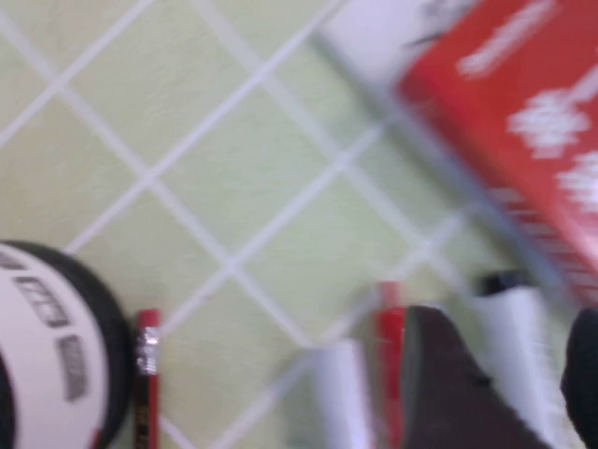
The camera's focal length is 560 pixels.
Q1. So how far away from us is point column 122, row 415 in this picture, in cm?
A1. 17.7 centimetres

Q2. distance camera point column 290, row 77
Answer in cm.
A2. 18.2 centimetres

Q3. How far from the camera would you say point column 84, row 187 is, in cm?
A3. 18.1 centimetres

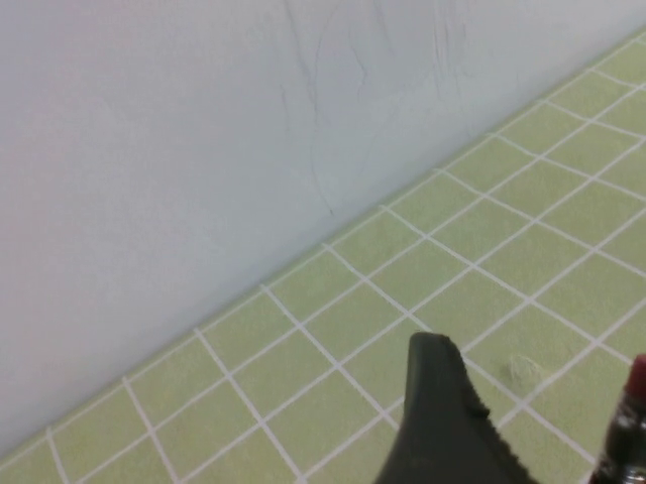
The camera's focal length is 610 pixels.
Q4. So how far away from us is point column 587, row 430 in this picture, in cm?
A4. 25.5 centimetres

Q5. distance camera point column 254, row 425
Answer in cm.
A5. 30.8 centimetres

Q6. How far from the camera would you say point column 241, row 52 is, in cm?
A6. 32.2 centimetres

